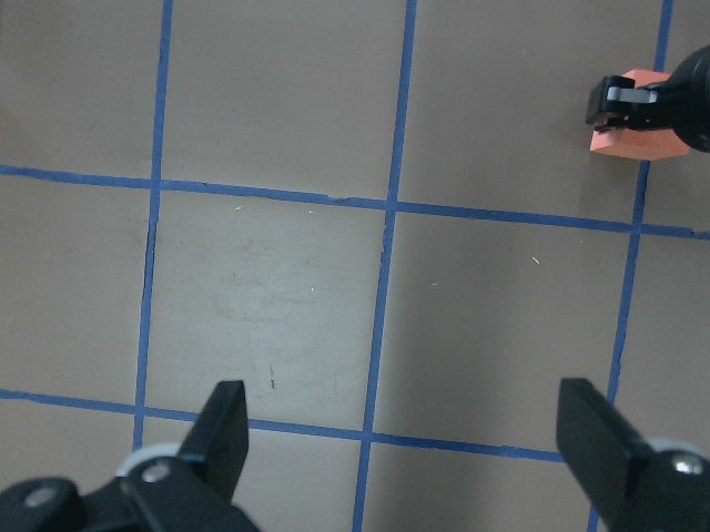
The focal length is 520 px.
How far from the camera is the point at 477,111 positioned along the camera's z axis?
19.86 inches

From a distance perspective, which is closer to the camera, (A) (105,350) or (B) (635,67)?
(B) (635,67)

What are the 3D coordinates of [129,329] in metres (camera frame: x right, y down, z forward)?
(-0.242, 0.068, 0.535)

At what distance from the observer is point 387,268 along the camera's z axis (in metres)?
0.52

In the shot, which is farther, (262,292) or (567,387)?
(262,292)

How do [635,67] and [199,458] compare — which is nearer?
[199,458]

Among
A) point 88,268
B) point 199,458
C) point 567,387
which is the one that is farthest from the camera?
point 88,268

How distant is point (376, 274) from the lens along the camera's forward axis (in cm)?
52.0

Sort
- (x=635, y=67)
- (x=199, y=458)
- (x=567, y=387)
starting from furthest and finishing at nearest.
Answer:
(x=635, y=67) → (x=567, y=387) → (x=199, y=458)

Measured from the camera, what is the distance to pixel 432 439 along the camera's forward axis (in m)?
0.53

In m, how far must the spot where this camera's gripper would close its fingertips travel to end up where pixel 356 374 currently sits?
0.38

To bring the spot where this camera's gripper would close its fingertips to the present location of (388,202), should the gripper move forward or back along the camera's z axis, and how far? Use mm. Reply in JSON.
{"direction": "forward", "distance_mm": 355}

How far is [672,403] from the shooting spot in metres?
0.52

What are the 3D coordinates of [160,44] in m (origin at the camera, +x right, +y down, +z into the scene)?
(-0.202, -0.217, 0.512)

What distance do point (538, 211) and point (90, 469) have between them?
0.54 m

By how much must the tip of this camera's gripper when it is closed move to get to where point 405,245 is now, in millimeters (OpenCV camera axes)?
(30, -57, 357)

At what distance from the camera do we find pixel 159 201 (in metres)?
0.52

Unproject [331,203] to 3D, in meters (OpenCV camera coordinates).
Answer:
(-0.033, -0.061, 0.517)

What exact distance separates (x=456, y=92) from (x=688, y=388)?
37.3cm

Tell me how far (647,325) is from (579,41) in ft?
0.93

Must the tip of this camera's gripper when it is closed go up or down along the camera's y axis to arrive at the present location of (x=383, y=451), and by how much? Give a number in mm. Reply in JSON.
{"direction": "down", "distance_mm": 154}

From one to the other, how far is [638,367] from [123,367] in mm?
523

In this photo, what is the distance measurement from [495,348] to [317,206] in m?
0.23

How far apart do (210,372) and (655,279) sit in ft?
1.49

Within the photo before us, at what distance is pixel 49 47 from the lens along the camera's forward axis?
517mm

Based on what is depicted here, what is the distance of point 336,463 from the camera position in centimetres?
53.6

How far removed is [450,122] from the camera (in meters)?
0.51
